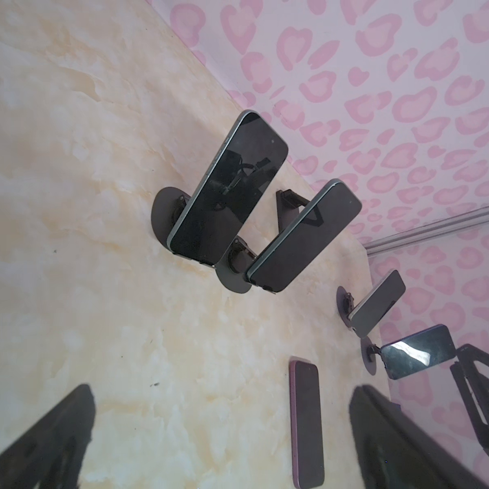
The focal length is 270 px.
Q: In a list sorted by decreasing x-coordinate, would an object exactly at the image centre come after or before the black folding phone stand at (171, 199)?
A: before
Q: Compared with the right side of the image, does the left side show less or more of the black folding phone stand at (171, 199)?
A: more
